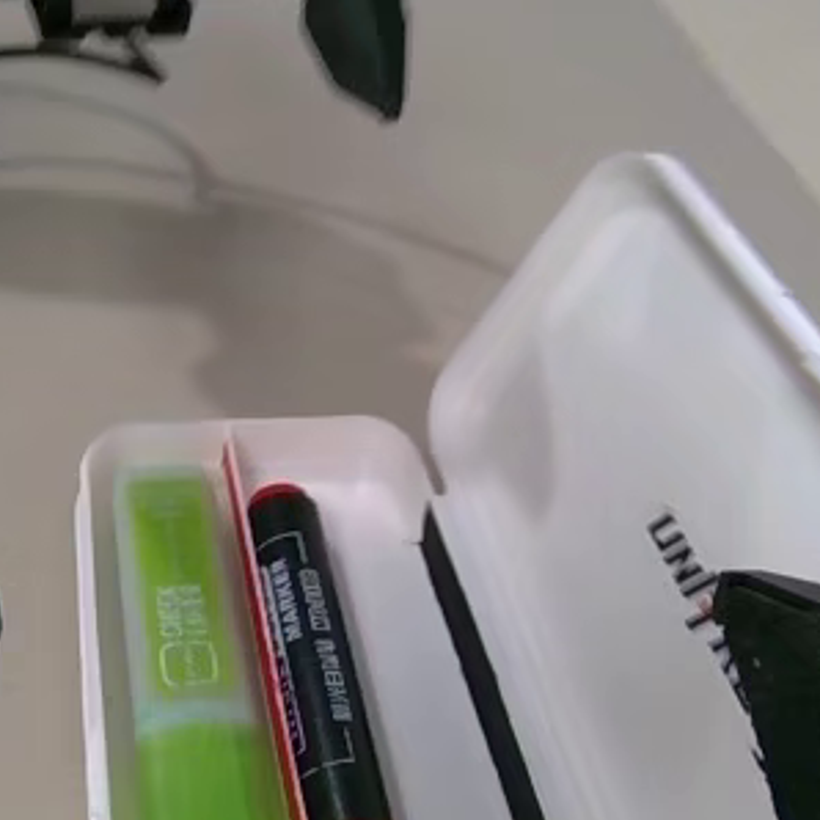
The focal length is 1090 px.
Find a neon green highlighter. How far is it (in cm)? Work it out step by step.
Location: (213, 796)
Opposite edges: (133, 705), (257, 694)
Apparent span = √((257 - 133)² + (705 - 694)²) = 124 px
True span ≈ 2.5 cm
Distance = focal length · true span / apparent span = 1090 · 2.5 / 124 = 22.0 cm
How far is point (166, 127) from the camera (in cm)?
41.3
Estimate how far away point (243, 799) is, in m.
0.21
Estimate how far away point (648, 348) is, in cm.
22.1
